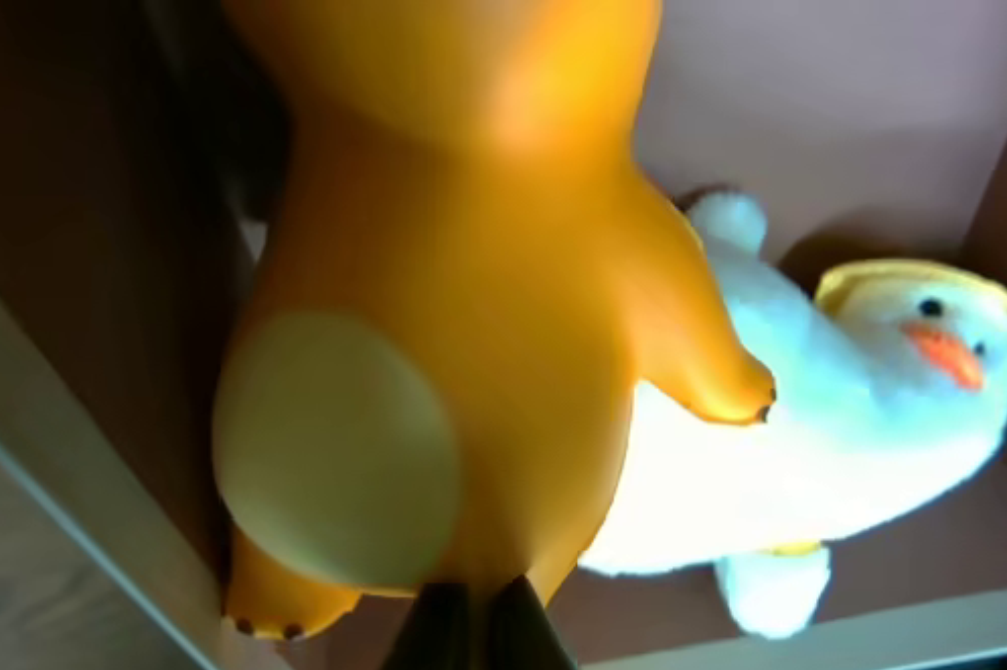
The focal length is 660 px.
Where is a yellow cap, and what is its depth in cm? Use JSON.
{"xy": [918, 270], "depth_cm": 14.8}
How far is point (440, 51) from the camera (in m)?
0.076
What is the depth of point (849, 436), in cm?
12.8
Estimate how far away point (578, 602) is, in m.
0.156
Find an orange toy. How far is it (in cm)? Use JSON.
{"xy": [462, 284], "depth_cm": 8.1}
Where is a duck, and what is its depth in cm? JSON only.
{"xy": [785, 456], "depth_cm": 12.6}
